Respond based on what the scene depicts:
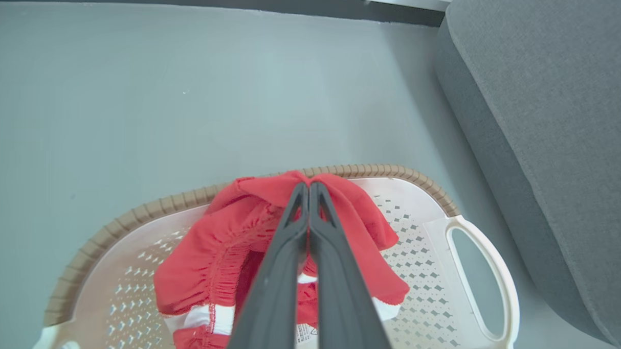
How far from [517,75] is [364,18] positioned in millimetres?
296

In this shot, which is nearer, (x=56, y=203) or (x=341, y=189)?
(x=341, y=189)

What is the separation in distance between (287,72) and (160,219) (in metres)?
0.313

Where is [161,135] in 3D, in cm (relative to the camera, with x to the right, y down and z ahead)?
(-18.4, -4.8, 30.3)

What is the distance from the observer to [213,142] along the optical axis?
0.321m

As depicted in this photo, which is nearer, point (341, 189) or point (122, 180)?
point (341, 189)

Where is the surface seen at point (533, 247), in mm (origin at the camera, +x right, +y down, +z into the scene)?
(311, 101, 333)

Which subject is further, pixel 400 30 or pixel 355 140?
pixel 400 30

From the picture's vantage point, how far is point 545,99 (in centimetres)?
29.2

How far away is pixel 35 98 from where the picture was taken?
0.269 meters

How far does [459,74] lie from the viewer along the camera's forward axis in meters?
0.393

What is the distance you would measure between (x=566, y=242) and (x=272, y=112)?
0.415 metres

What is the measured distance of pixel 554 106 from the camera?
11.22 inches

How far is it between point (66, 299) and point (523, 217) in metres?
0.480

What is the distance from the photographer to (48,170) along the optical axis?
0.253m

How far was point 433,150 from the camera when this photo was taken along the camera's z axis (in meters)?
0.436

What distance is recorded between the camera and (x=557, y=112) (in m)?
0.283
